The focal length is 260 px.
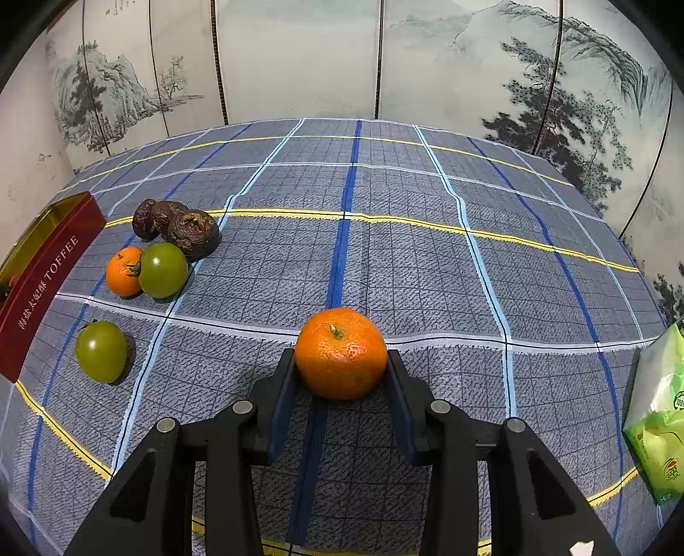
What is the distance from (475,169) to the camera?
11.38 inches

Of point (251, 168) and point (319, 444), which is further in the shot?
point (251, 168)

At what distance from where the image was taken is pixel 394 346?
13.3cm

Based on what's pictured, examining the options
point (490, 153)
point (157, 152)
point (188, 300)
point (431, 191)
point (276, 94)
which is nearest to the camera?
point (188, 300)

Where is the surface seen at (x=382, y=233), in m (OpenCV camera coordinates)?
(0.032, -0.042, 0.191)

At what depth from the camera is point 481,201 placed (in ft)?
0.761

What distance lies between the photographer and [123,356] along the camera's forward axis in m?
0.109

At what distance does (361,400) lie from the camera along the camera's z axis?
0.374ft

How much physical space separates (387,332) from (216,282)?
0.113m

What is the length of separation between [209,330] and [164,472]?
0.101 meters

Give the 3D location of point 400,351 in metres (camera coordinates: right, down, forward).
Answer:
(0.031, 0.032, 0.130)

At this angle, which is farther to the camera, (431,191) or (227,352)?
(431,191)

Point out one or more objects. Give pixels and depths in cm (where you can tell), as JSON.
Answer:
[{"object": "painted folding screen", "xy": [342, 56]}, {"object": "orange mandarin", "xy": [340, 351], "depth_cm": 9.9}, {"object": "green packet", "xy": [658, 419]}, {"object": "small mandarin", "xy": [123, 271], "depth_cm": 13.6}]

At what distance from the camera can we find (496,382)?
117mm

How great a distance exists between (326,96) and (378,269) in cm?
73.4

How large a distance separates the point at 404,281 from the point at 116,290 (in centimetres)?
20.3

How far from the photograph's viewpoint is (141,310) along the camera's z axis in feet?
0.476

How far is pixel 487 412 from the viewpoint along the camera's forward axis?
107mm
